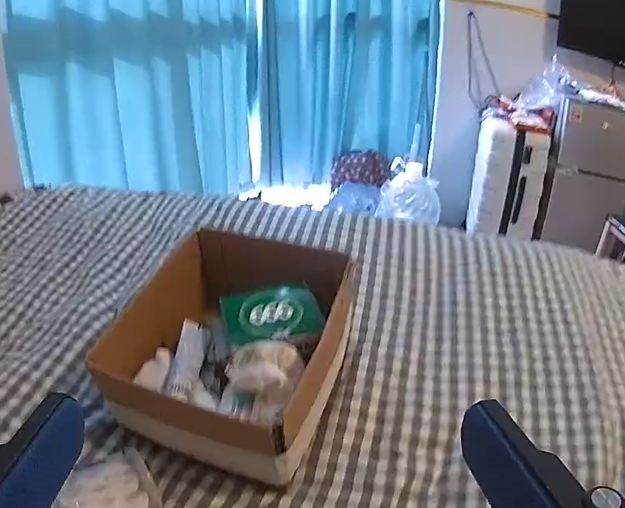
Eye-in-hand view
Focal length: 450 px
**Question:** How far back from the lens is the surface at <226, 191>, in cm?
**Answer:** 208.3 centimeters

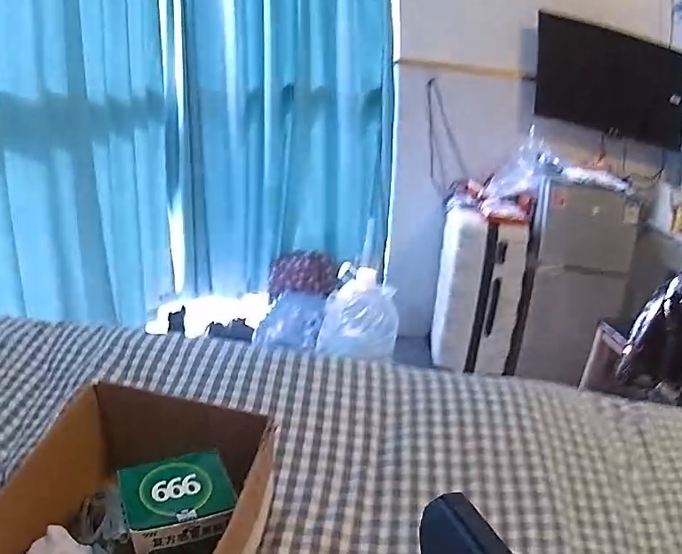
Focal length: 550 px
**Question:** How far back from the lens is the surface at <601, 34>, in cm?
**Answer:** 188.8 centimeters

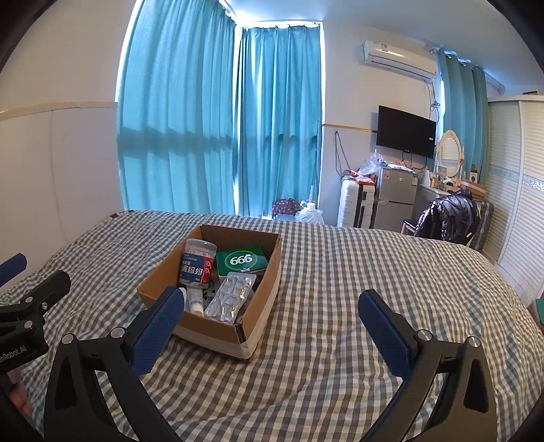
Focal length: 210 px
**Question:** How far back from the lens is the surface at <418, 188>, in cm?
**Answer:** 176.5 centimeters

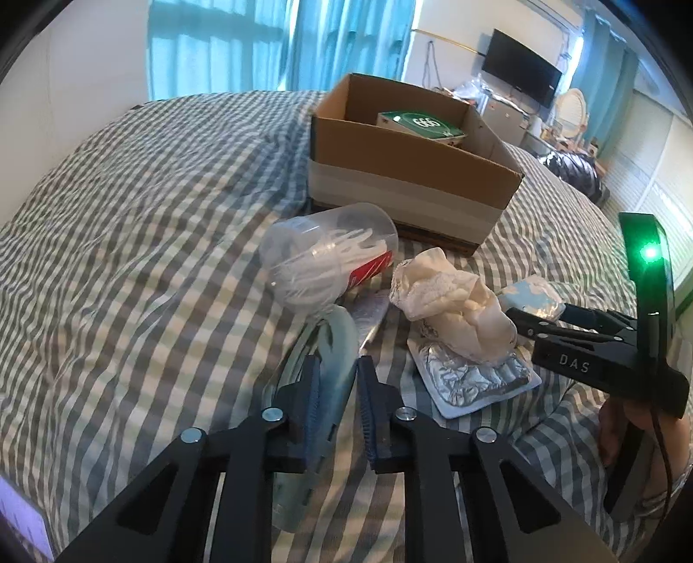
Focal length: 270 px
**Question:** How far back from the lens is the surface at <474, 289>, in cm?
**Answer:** 16.3 centimeters

